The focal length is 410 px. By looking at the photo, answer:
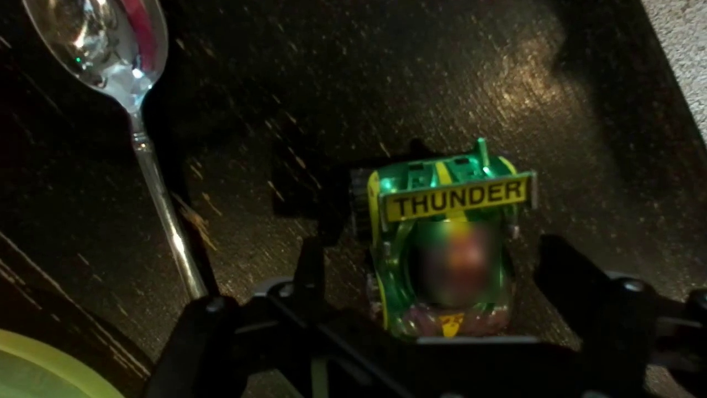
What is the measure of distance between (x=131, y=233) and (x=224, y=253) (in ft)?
0.125

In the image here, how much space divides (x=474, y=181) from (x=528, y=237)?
2.91 inches

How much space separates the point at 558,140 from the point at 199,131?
0.151 meters

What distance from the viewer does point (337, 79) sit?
162 millimetres

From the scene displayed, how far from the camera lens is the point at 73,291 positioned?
0.172 meters

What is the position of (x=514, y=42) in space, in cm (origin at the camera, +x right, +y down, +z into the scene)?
(6.5, -6.5, 16.5)

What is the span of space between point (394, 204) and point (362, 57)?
0.220ft

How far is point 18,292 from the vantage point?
0.170m

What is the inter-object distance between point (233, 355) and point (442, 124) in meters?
0.118

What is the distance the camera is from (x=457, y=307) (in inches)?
5.84

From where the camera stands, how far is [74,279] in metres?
0.171

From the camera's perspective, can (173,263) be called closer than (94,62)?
No

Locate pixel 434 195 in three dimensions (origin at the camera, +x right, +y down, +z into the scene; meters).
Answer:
(0.025, -0.002, 0.129)

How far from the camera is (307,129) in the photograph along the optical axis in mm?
165

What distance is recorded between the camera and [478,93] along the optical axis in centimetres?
16.8

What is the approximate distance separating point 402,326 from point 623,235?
0.118 metres

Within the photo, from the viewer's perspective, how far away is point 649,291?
0.377ft

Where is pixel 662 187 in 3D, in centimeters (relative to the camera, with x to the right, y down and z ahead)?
(14.1, -0.7, 18.6)

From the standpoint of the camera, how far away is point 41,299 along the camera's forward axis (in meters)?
0.172

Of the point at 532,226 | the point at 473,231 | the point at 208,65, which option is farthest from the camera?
the point at 532,226

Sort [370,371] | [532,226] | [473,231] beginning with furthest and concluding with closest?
[532,226] > [473,231] > [370,371]

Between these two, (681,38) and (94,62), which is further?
(681,38)

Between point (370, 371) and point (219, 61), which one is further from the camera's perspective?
point (219, 61)
